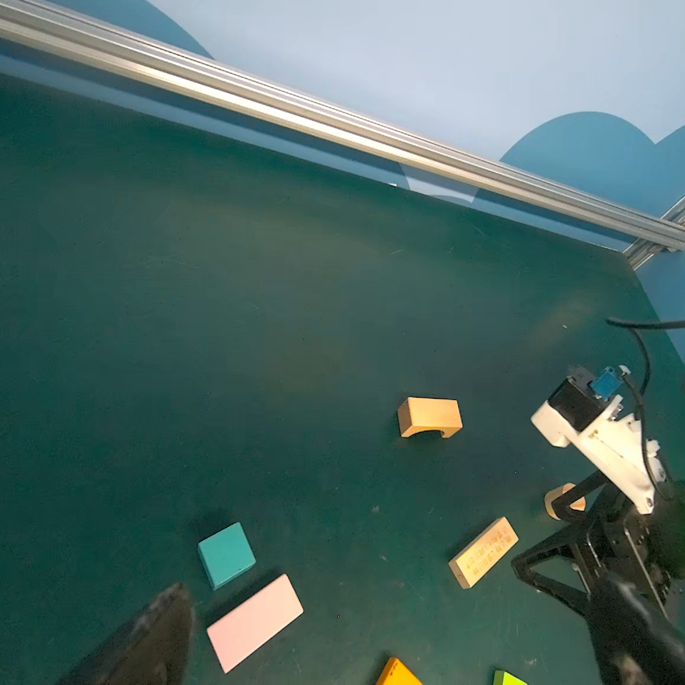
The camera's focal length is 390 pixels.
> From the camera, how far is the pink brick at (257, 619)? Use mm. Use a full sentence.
The pink brick at (257, 619) lies at roughly 280 millimeters from the camera.
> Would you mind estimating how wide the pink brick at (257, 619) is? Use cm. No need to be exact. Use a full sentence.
Width-wise, the pink brick at (257, 619) comes in at 3 centimeters.
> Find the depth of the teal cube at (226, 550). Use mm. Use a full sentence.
The range from the camera to the teal cube at (226, 550) is 278 millimeters.
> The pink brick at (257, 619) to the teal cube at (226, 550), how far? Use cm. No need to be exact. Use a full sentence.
Going straight from the pink brick at (257, 619) to the teal cube at (226, 550) covers 5 centimeters.
